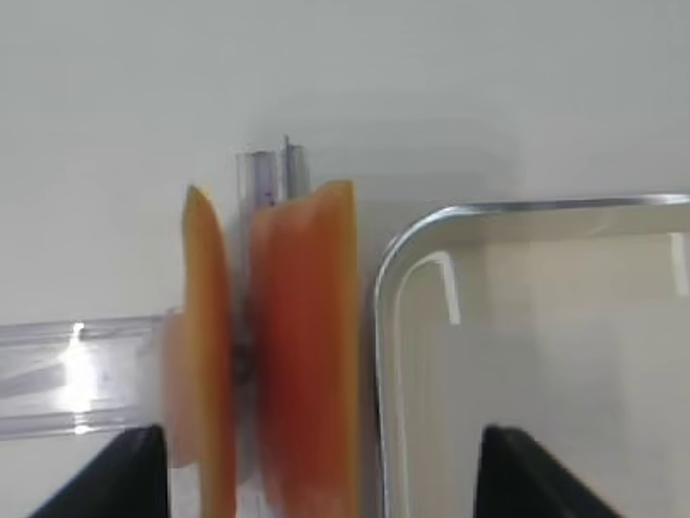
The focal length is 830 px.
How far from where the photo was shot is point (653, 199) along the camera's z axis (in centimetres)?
25.6

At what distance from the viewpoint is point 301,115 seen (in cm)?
26.6

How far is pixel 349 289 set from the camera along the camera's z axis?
7.03 inches

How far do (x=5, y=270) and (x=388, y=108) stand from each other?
5.11 inches

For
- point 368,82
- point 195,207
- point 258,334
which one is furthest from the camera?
point 368,82

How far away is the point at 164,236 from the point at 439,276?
8.9 centimetres

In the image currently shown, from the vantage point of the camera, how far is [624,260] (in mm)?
279

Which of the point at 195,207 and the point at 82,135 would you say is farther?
the point at 82,135

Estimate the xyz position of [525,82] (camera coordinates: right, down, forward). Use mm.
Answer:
(58, -57, 274)

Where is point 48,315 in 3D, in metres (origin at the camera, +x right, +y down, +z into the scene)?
(-0.091, 0.017, 0.256)

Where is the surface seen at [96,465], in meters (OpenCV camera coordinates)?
(-0.030, 0.025, 0.101)

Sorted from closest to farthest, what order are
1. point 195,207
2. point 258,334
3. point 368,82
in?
point 195,207
point 258,334
point 368,82

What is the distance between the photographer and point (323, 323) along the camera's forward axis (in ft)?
0.609

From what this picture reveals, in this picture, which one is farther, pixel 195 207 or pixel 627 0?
pixel 627 0

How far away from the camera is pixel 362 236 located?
10.56 inches

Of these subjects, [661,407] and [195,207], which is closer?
[195,207]

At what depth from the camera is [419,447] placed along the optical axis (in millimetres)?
270

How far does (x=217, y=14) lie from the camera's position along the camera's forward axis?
0.264 m

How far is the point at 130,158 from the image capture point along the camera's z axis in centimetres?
26.0

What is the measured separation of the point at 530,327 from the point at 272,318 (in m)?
0.095

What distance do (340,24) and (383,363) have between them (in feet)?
0.356

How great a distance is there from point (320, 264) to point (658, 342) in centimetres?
14.6

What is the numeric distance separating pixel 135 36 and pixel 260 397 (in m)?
0.118
